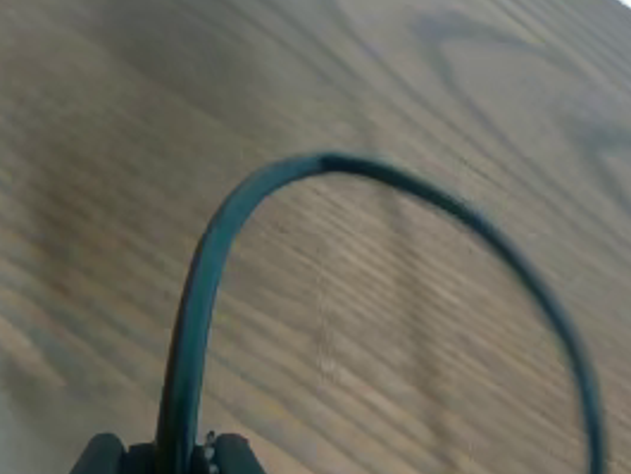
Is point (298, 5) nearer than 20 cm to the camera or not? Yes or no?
no
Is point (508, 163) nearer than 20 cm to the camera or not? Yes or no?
no
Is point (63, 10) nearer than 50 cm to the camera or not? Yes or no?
yes
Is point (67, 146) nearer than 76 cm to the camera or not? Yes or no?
yes
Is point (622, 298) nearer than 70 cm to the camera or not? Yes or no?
yes
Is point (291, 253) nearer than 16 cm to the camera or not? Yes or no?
no
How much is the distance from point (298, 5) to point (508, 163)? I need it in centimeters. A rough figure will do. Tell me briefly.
Measured in 3D, the distance from point (298, 5) to point (508, 163) is 14 cm.
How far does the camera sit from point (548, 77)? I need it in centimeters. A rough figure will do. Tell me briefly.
In this image, the depth of point (548, 77) is roughly 46 cm.
